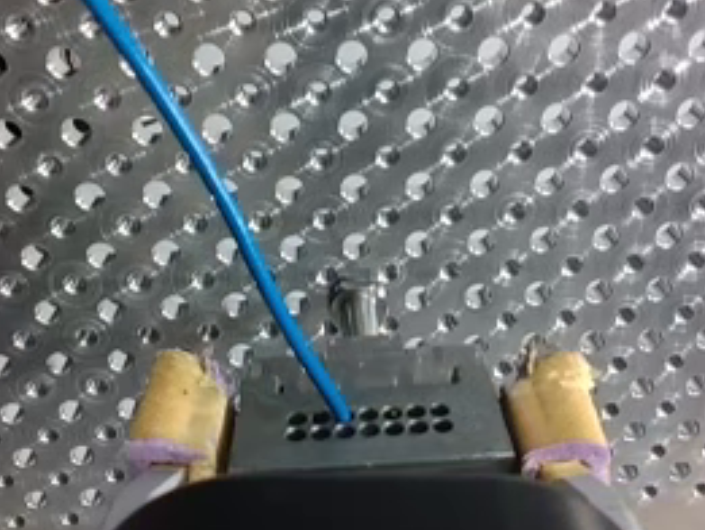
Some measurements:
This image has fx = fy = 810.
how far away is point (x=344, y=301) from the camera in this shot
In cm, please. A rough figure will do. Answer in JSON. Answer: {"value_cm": 26}
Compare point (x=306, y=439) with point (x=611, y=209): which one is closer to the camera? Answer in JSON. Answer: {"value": "point (x=306, y=439)"}
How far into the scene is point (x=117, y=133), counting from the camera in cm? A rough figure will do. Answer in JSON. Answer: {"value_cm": 24}
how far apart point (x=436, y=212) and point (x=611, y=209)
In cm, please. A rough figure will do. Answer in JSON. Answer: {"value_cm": 6}
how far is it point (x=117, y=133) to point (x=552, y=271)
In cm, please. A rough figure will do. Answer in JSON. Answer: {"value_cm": 14}
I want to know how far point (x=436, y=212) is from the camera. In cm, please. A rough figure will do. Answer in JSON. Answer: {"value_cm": 25}
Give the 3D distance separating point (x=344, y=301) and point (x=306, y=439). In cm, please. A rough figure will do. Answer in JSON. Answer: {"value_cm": 13}
